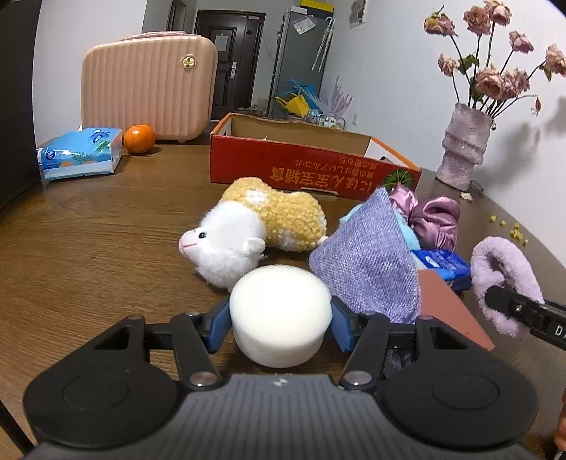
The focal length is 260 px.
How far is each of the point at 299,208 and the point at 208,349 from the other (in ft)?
0.532

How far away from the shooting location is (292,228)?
234mm

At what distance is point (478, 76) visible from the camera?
0.376 m

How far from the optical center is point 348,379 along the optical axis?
0.059 m

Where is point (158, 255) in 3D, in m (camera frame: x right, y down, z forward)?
(-0.114, 0.017, 0.225)

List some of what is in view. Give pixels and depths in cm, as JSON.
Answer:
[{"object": "tissue pack", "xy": [81, 156], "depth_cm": 30.6}, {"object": "open red cardboard box", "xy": [311, 170], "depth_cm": 36.7}, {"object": "orange", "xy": [139, 139], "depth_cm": 41.7}, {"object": "pink suitcase", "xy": [149, 81], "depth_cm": 41.8}, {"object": "blue packet", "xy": [442, 262], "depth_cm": 24.1}, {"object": "purple cloth pouch", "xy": [371, 269], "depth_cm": 15.6}]

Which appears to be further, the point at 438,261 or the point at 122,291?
the point at 438,261

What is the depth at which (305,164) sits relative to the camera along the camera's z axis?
36.0 cm

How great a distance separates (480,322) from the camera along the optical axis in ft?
0.692

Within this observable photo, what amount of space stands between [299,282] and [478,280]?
174 millimetres

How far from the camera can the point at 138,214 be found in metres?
0.274

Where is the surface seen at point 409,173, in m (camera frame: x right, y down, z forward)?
(0.202, -0.100, 0.377)

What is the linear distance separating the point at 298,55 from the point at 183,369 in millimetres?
3222

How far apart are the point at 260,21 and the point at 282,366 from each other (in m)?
5.068

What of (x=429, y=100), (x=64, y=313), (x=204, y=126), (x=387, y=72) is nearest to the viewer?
(x=64, y=313)

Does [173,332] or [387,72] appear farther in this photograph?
[387,72]

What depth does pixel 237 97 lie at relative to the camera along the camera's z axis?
4.271 m

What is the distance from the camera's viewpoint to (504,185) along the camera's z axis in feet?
2.040
